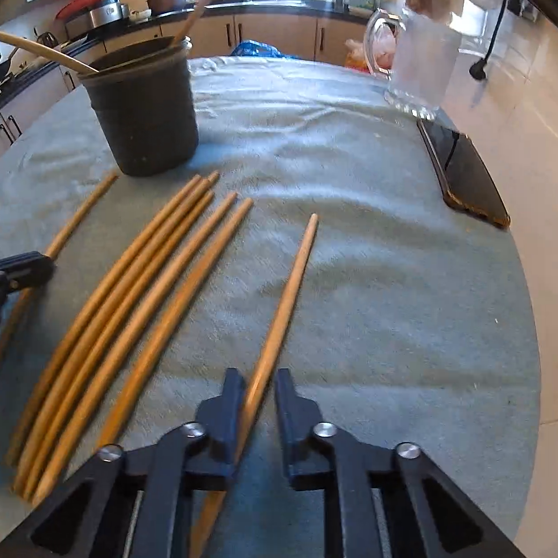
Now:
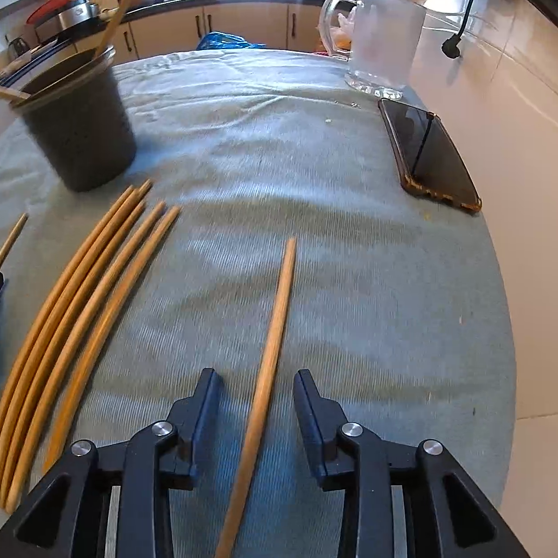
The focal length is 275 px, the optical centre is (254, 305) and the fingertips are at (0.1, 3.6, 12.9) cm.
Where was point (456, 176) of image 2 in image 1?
[489, 195]
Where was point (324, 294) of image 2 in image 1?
[389, 290]
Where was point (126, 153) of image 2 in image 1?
[190, 144]
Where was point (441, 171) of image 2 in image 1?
[476, 189]
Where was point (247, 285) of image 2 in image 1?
[323, 277]
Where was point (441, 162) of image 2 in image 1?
[477, 182]
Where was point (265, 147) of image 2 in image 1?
[325, 154]
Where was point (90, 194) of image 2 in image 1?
[151, 180]
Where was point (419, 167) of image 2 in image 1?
[458, 184]
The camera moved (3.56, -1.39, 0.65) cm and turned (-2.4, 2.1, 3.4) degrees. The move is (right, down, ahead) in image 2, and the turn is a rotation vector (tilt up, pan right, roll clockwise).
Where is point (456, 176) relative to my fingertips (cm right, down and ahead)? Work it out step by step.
Same point in image 1: (489, 195)
Lens distortion: too large to triangulate
Estimated depth: about 17.1 cm
Right of the camera: about 17.7 cm
Down from the camera: about -11.3 cm
From the fingertips = (right, down, depth) - fingertips = (17.7, -11.3, 17.1) - (0.1, 3.6, 12.9) = (17.6, -14.9, 4.2) cm
Between the fingers? no
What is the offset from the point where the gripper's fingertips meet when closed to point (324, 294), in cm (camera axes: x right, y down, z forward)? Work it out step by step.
Same point in image 1: (389, 290)
Lens distortion: too large to triangulate
Estimated depth: about 14.2 cm
Right of the camera = (x - centre x) * depth / focal length = (324 - 254) * 14.2 / 275 = 3.6 cm
Down from the camera = (y - centre y) * depth / focal length = (294 - 305) * 14.2 / 275 = -0.6 cm
From the fingertips = (right, down, depth) - fingertips = (3.6, -0.6, 14.2) - (0.1, 3.6, 12.9) = (3.5, -4.2, 1.3) cm
Between the fingers? no
